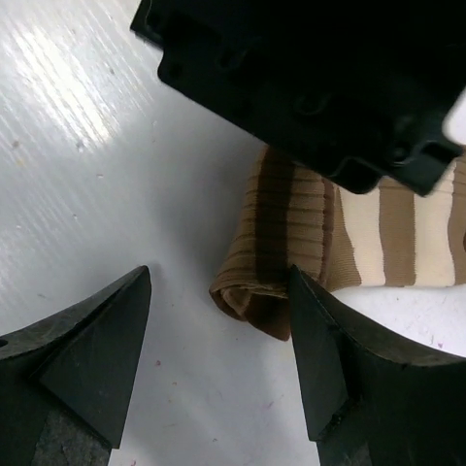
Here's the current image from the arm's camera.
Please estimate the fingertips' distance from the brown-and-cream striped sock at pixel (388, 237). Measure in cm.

10.7cm

